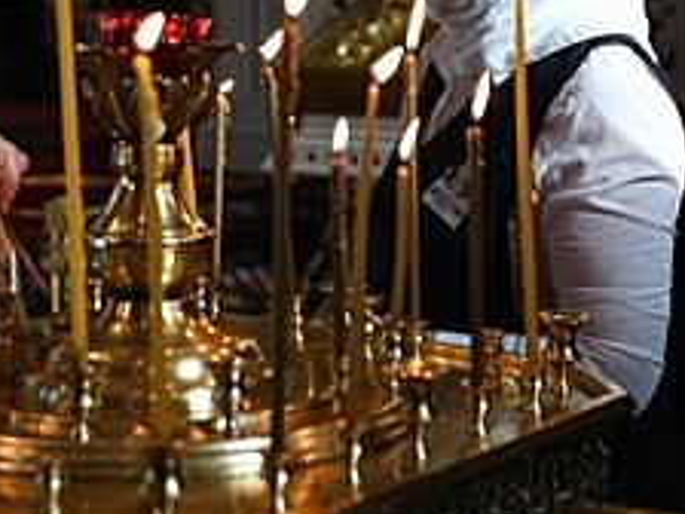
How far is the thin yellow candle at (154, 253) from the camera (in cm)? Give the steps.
Edge pixels: (146, 17), (159, 440)
Real span ≈ 28.6 cm
Span in pixels = √((159 - 146)² + (440 - 17)²) = 423 px
Focal length ≈ 1550 px
Distance from the camera = focal length · real span / span in pixels = 1550 · 28.6 / 423 = 104.8 cm
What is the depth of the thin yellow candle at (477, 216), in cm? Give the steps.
Edge pixels: (477, 80), (475, 400)
Real span ≈ 25.8 cm
Span in pixels = √((477 - 475)² + (400 - 80)²) = 320 px
Distance from the camera = focal length · real span / span in pixels = 1550 · 25.8 / 320 = 125.0 cm
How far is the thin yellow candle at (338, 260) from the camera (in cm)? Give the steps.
Edge pixels: (340, 117), (340, 372)
Real span ≈ 21.2 cm
Span in pixels = 372 - 117 = 255 px
Distance from the camera = focal length · real span / span in pixels = 1550 · 21.2 / 255 = 128.9 cm
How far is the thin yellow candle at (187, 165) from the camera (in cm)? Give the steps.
Edge pixels: (184, 128), (192, 212)
Real span ≈ 7.9 cm
Span in pixels = √((192 - 184)² + (212 - 128)²) = 84 px
Distance from the camera = focal length · real span / span in pixels = 1550 · 7.9 / 84 = 145.8 cm
